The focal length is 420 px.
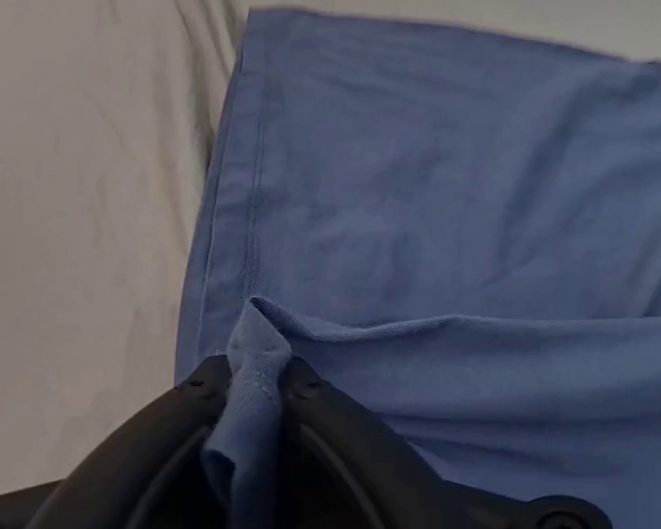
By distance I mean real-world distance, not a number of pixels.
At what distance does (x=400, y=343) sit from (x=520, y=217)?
0.351 ft

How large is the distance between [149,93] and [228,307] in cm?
15.8

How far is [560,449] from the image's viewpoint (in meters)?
0.156

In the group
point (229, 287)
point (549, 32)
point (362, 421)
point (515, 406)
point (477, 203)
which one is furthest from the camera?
point (549, 32)

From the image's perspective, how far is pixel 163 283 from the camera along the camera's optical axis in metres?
0.180

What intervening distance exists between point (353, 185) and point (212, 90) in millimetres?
113

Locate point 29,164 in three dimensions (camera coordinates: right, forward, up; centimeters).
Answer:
(-17.8, 20.1, 5.3)

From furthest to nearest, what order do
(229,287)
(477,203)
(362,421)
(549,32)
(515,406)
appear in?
(549,32)
(477,203)
(229,287)
(515,406)
(362,421)

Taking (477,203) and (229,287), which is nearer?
(229,287)

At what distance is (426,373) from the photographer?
0.163 metres

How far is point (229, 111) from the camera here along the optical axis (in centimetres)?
23.3

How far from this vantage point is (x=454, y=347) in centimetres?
16.9

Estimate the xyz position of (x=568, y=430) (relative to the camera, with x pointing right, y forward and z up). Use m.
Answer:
(0.103, 0.158, -0.074)

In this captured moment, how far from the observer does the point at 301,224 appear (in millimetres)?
201

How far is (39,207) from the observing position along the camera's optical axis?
190 millimetres

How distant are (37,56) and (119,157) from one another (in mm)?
157

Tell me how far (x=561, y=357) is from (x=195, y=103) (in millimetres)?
242

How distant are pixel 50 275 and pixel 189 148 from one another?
0.336 ft

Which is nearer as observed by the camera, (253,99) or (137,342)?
(137,342)

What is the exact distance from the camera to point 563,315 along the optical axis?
19.3cm

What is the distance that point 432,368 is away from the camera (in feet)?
0.538

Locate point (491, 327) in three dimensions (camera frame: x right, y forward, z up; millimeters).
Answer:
(68, 172, -28)
